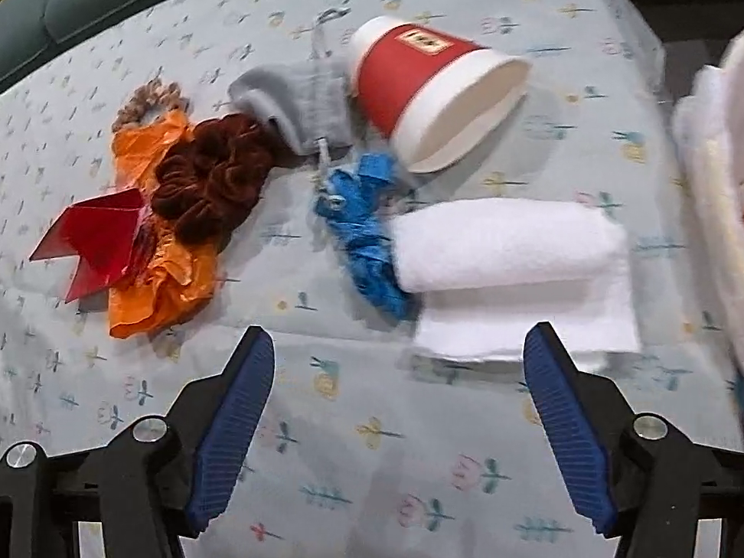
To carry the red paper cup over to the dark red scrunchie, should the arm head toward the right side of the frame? no
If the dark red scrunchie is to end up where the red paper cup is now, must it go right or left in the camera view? right
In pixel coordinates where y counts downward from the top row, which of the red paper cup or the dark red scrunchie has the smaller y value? the red paper cup
